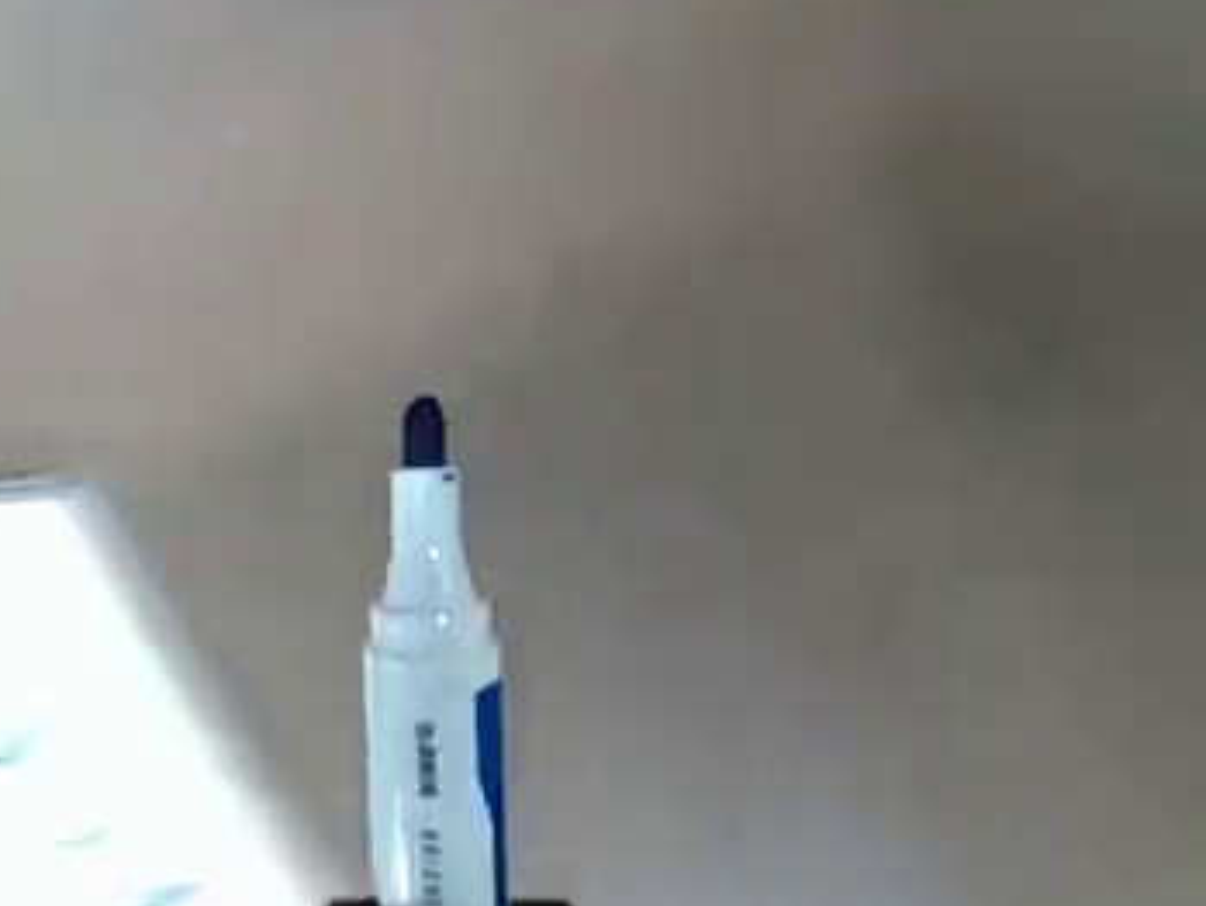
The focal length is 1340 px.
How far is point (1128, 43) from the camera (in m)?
0.14
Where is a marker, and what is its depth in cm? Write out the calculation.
Pixel: (430, 655)
Opposite edges: (370, 856), (502, 852)
Span in pixels = √((502 - 370)² + (856 - 852)²) = 132 px
True span ≈ 1.3 cm
Depth = focal length × true span / span in pixels = 1340 × 1.3 / 132 = 13.2 cm
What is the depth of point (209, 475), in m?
0.24
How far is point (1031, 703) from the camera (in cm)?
20.5
